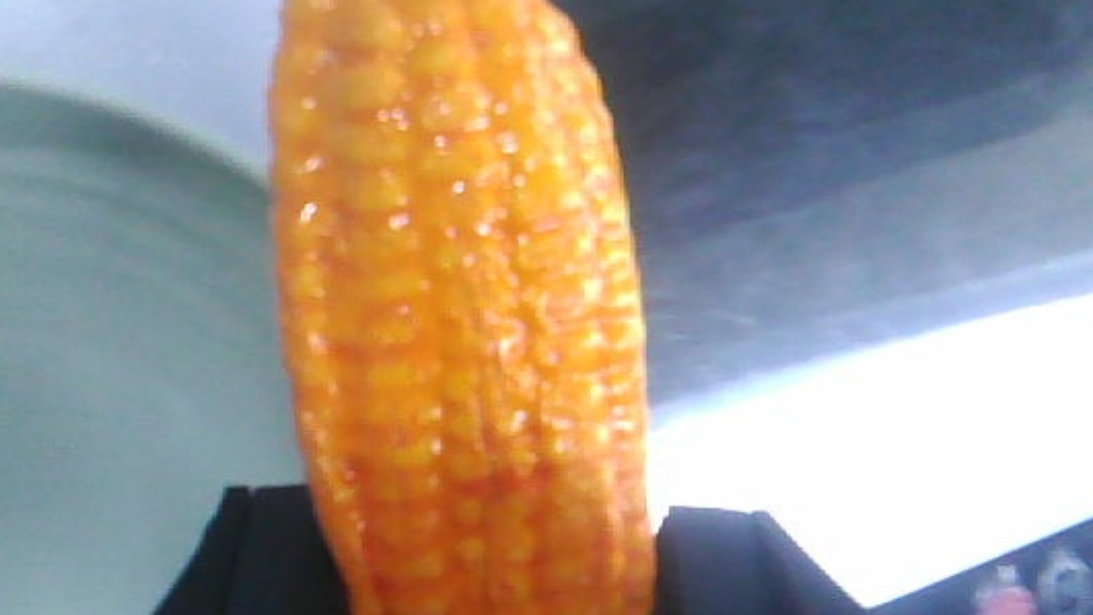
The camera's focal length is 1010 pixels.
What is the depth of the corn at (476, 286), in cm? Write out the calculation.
Actual size ≈ 3.3 cm
Edges: (281, 300), (637, 276)
Size in pixels = sqrt((637 - 281)^2 + (300 - 276)^2) = 357 px
Depth = focal length * actual size / size in pixels = 1010 * 3.3 / 357 = 9.3 cm
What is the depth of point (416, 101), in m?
0.088
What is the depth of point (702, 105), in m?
0.175
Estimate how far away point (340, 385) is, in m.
0.090
